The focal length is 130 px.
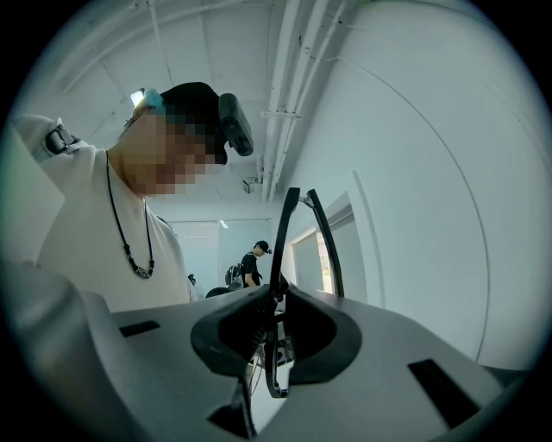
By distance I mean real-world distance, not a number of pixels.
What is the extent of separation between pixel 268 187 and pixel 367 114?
2229 millimetres

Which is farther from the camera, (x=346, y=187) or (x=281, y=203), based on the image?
(x=281, y=203)

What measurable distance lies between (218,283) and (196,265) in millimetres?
616

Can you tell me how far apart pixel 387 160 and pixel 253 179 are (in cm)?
275.2

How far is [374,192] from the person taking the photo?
1.979ft

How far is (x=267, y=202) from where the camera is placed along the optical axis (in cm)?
307.8

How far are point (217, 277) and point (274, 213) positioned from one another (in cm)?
187.5

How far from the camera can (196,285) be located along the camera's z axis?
228.8 cm

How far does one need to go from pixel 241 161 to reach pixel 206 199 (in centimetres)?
120.2

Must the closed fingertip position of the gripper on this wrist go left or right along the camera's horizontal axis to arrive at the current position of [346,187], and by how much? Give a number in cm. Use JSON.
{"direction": "right", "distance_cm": 48.9}

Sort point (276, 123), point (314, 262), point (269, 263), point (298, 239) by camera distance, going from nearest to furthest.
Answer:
point (276, 123), point (314, 262), point (298, 239), point (269, 263)

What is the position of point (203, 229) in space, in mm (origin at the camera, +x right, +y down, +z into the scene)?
(-1634, 189, 2661)

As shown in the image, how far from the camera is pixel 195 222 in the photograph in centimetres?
266.9

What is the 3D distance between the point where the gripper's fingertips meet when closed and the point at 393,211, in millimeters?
684

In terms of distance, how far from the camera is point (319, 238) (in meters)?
1.591

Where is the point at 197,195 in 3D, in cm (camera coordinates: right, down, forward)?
(-193.4, -60.6, 280.9)

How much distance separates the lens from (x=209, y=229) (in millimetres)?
2681

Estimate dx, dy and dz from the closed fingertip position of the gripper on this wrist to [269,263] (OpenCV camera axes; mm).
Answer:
(-164, 866, 2585)

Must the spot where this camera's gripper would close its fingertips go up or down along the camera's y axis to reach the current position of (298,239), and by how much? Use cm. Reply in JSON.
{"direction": "down", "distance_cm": 28.2}

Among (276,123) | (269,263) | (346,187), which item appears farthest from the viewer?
(269,263)

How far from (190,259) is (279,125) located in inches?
115.66

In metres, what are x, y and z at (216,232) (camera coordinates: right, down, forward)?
(-1.328, 0.262, 2.690)

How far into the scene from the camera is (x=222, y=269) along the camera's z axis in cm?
248.7

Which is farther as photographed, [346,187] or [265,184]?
[265,184]

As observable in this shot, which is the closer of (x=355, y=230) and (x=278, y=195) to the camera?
(x=355, y=230)

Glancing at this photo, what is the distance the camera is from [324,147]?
1.096 meters

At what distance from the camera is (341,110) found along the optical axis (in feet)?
2.509
